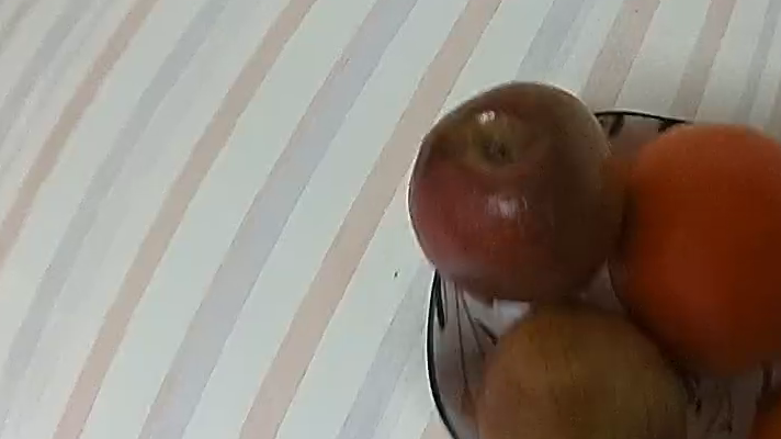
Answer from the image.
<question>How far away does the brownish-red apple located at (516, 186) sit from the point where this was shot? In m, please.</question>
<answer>0.173 metres</answer>
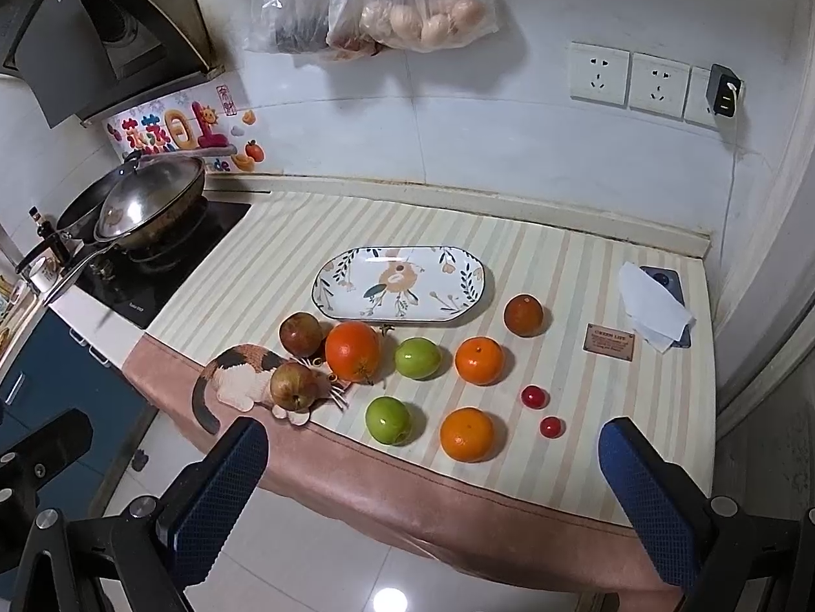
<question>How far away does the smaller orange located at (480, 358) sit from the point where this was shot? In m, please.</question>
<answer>0.492 metres</answer>
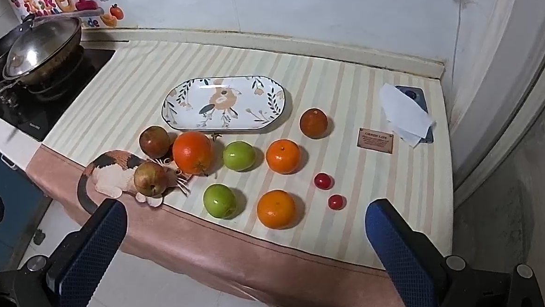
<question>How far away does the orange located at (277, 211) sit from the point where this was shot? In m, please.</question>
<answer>0.430 metres</answer>
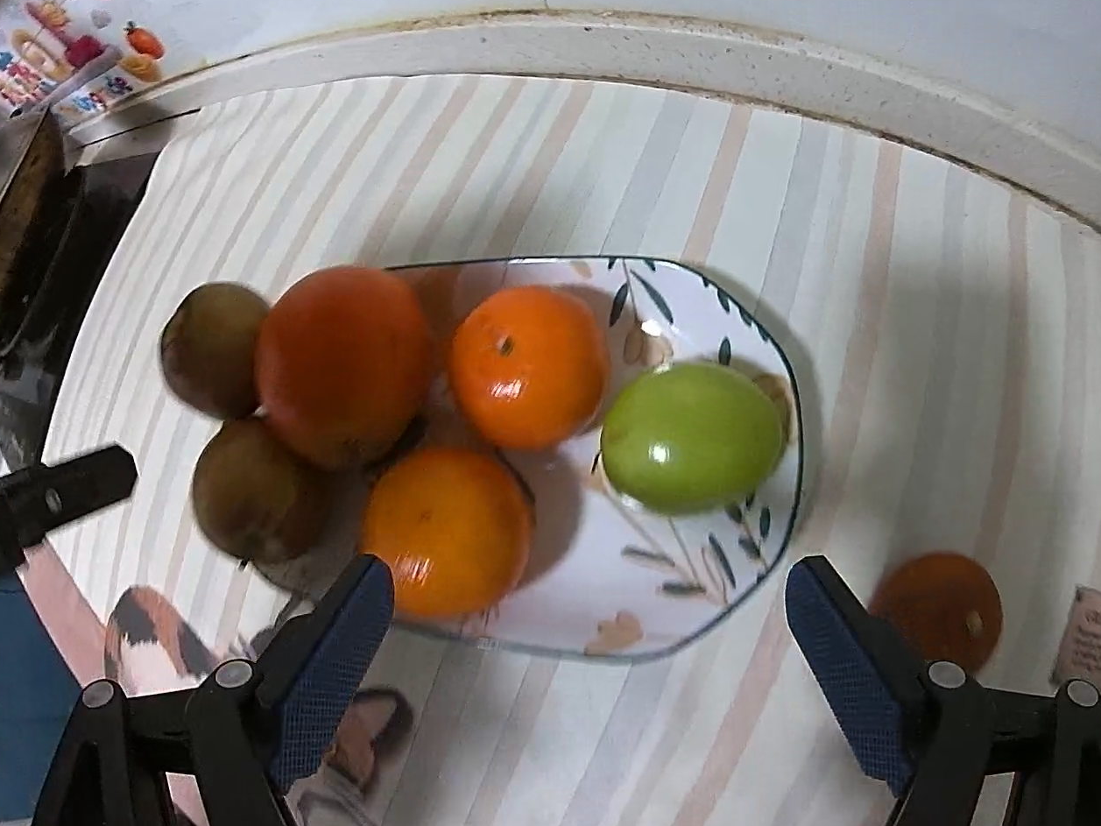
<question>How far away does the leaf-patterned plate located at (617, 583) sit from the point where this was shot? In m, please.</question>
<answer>0.201 metres</answer>
